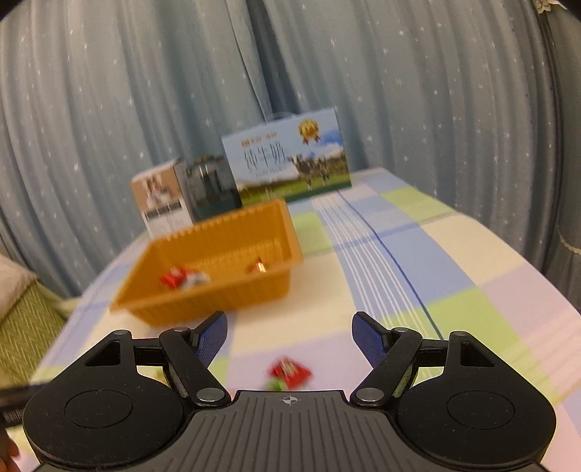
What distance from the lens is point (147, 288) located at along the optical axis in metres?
0.405

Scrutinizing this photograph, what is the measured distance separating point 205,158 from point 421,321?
596mm

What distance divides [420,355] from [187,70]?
3.207 feet

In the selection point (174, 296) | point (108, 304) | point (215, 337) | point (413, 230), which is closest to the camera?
point (215, 337)

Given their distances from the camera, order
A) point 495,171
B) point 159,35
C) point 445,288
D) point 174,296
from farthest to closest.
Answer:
point 495,171 → point 159,35 → point 174,296 → point 445,288

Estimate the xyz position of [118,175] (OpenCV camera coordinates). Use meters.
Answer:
(-0.623, -0.274, 0.816)

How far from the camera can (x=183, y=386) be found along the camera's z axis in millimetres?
60

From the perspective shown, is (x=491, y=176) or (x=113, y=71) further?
(x=491, y=176)

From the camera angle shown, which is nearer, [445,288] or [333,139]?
[445,288]

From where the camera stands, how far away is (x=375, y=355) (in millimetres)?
98

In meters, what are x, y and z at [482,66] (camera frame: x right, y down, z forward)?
(0.720, -0.691, 0.644)

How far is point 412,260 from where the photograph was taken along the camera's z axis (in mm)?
346

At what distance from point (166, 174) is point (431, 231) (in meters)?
0.603

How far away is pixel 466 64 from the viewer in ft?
2.176

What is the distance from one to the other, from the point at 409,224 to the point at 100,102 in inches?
40.11

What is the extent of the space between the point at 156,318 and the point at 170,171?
0.417m

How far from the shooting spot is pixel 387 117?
30.13 inches

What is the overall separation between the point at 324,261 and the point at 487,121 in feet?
3.117

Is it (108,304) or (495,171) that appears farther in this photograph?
(495,171)

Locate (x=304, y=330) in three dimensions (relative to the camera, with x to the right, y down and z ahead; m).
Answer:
(0.016, 0.089, 0.293)

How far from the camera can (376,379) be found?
0.063 metres

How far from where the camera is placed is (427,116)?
28.94 inches

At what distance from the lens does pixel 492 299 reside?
238 mm
